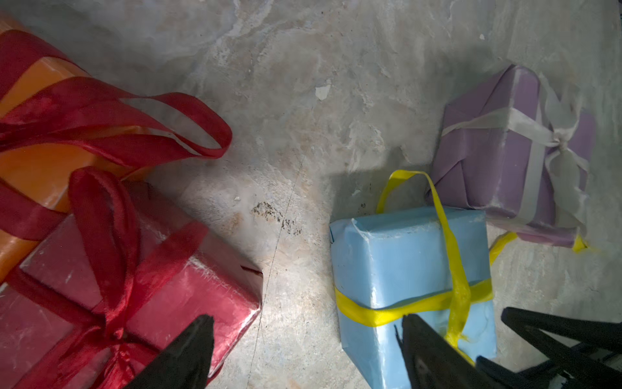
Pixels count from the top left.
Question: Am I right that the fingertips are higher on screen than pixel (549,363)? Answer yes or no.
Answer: yes

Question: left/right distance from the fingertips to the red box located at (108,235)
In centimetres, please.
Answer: 12 to the left

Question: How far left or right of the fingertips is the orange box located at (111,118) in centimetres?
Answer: 12 to the left

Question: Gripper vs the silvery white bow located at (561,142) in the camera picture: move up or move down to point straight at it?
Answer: up

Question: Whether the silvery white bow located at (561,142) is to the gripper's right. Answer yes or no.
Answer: yes

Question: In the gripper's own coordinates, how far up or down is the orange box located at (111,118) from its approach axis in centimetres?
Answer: 7 up

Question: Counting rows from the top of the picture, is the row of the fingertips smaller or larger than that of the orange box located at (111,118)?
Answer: larger

